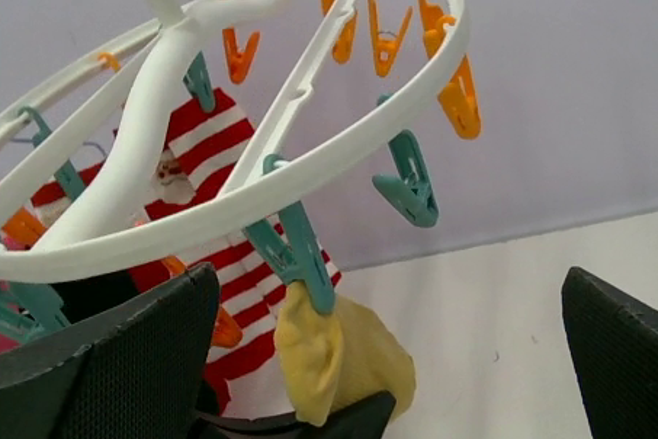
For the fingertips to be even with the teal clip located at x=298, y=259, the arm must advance 5.4 cm.
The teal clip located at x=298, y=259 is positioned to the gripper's left.
